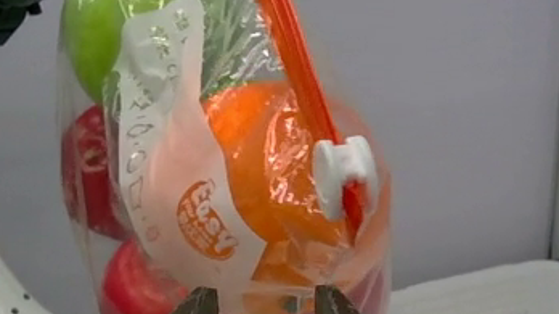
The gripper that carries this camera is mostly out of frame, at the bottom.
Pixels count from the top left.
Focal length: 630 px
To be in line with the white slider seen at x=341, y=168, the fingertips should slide 0.02 meters to the right.
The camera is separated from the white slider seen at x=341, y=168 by 0.17 meters.
